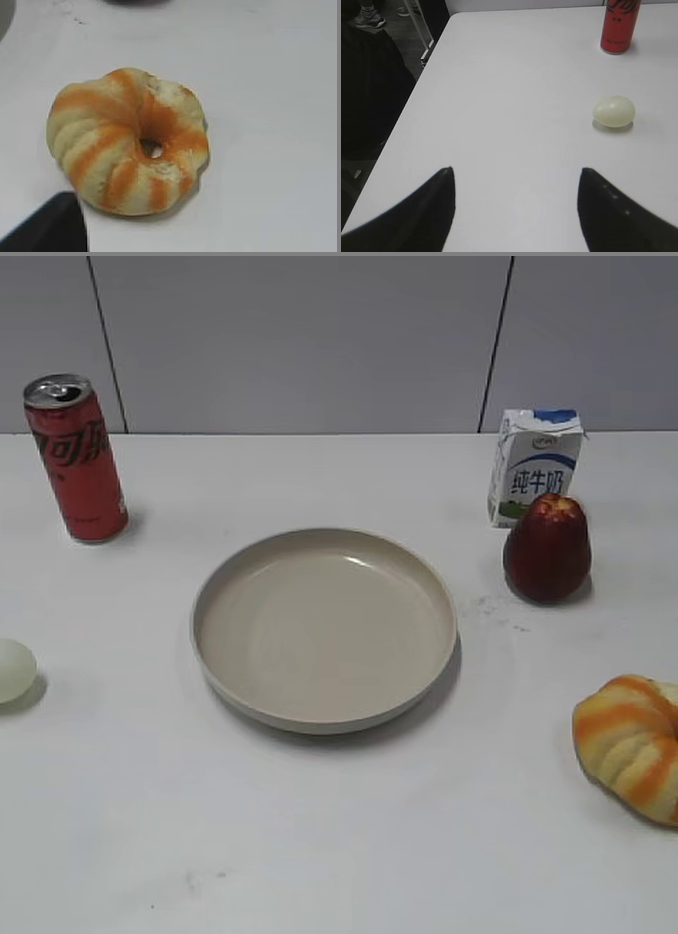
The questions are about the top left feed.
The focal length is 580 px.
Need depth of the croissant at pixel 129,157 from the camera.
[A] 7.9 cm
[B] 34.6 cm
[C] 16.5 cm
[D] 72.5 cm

B

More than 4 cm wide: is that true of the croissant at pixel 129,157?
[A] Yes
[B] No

A

